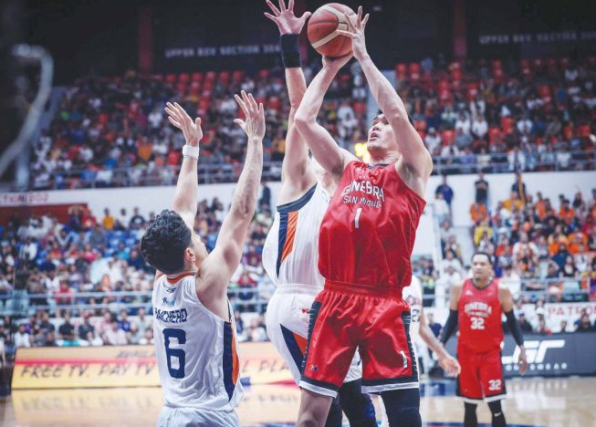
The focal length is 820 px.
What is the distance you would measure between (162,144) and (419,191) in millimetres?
18034

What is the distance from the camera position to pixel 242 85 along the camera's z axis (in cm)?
2386

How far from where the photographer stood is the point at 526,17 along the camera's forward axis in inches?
951

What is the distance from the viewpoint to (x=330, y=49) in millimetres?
4775

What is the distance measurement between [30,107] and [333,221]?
243 cm

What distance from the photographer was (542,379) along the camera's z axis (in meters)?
13.8

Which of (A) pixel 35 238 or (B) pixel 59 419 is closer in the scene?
(B) pixel 59 419

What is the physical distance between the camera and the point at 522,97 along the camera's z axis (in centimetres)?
2215

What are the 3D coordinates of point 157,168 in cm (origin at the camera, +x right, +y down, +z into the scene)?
(-341, -110, 1989)

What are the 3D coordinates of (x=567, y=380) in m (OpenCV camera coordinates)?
(4.43, 2.76, 13.46)

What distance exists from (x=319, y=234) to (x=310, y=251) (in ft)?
2.09

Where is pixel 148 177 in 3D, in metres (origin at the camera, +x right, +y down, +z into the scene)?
(-3.67, -0.88, 20.10)

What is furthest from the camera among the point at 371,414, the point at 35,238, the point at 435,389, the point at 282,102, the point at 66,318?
the point at 282,102

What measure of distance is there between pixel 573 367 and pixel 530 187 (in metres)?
5.91

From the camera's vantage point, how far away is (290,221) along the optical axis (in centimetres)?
518

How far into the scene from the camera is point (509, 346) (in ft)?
46.2

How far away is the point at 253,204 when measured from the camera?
13.3ft

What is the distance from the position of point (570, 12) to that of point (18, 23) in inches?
943

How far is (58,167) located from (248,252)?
6382 millimetres

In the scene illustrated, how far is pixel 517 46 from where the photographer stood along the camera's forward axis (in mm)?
24318

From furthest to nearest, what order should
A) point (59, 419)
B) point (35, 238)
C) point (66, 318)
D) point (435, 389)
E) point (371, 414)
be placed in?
point (35, 238), point (66, 318), point (435, 389), point (59, 419), point (371, 414)

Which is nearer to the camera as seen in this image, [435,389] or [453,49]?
[435,389]
